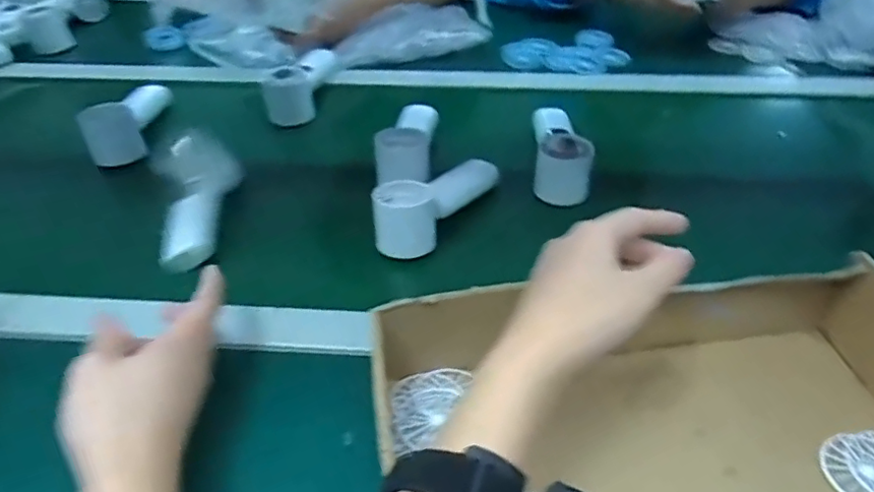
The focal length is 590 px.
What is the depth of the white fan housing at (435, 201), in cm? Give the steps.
Opposite edges: (372, 212), (499, 177)
Physical span ≈ 12.7 cm
Apparent span = √((499 − 372)² + (212 − 177)²) = 132 px
Depth = focal length × physical span / apparent span = 590 × 12.7 / 132 = 56.8 cm
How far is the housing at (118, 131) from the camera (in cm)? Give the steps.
Opposite edges: (81, 134), (172, 98)
Physical span ≈ 11.6 cm
Apparent span = √((172 − 81)² + (134 − 98)²) = 98 px
Depth = focal length × physical span / apparent span = 590 × 11.6 / 98 = 69.8 cm
